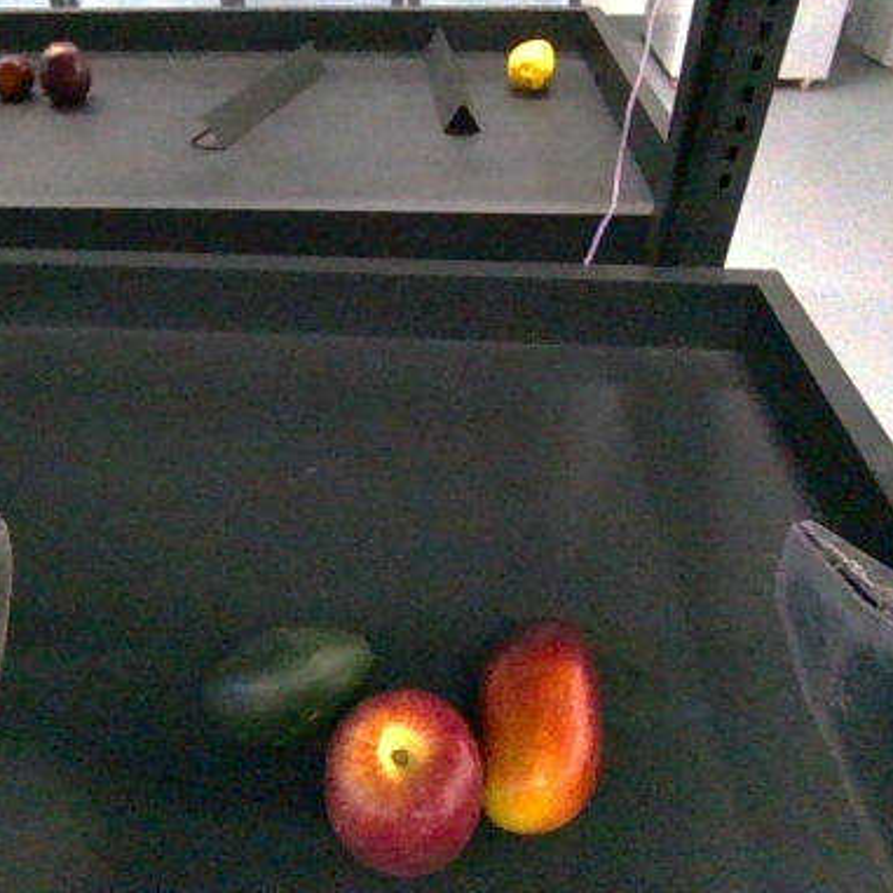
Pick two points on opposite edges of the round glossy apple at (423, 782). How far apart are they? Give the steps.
Physical size ≈ 7.4 cm
Edge pixels: (326, 782), (481, 782)
Size in pixels = 481 − 326 = 155 px
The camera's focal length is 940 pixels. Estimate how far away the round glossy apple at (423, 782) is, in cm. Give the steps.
Depth = focal length × physical size ÷ size in pixels = 940 × 7.4 ÷ 155 = 44.9 cm
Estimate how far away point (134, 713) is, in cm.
52.1
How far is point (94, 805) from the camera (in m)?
0.480
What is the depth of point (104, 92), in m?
1.384
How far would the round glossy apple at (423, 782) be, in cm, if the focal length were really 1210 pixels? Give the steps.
Depth = focal length × physical size ÷ size in pixels = 1210 × 7.4 ÷ 155 = 57.8 cm
